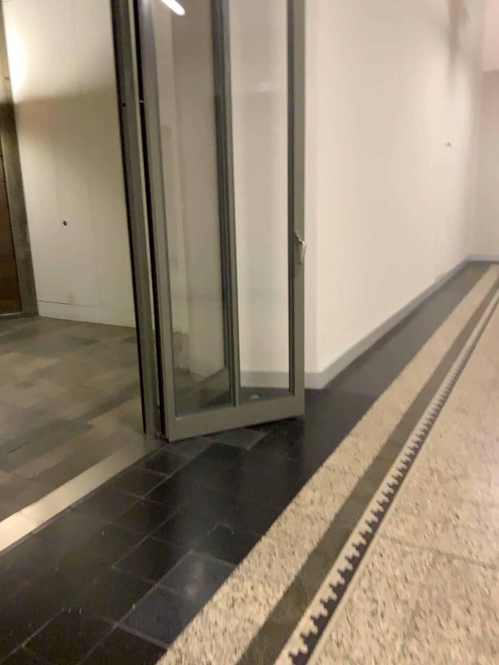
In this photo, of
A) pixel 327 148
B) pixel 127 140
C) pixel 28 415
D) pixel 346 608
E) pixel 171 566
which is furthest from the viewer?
pixel 327 148

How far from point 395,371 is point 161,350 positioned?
183 centimetres

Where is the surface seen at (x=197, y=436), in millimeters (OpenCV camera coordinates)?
(-272, 594, 2951)

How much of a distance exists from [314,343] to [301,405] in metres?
0.68

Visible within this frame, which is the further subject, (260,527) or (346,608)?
(260,527)

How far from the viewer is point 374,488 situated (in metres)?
2.43

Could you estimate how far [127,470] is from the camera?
2.63m

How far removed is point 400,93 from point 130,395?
3.49 meters

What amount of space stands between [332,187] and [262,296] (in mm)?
896

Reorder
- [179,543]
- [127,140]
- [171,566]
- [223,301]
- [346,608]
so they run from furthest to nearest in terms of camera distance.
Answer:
[223,301] → [127,140] → [179,543] → [171,566] → [346,608]

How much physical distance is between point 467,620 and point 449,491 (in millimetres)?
759

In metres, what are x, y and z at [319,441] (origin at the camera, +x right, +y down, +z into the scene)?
(0.37, 0.61, 2.90)

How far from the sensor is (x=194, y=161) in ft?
11.6

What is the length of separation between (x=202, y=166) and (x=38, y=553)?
2.41 metres

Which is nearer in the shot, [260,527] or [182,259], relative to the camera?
[260,527]

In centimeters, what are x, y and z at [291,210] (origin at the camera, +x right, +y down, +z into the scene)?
(23, -62, 297)

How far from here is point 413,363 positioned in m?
4.09

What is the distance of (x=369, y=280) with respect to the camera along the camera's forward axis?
15.0 feet

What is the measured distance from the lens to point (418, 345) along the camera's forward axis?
4566 mm

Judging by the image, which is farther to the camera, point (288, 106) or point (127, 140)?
point (288, 106)

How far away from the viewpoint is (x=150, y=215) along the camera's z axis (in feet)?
8.96

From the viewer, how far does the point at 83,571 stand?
194cm

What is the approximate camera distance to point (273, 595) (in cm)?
182
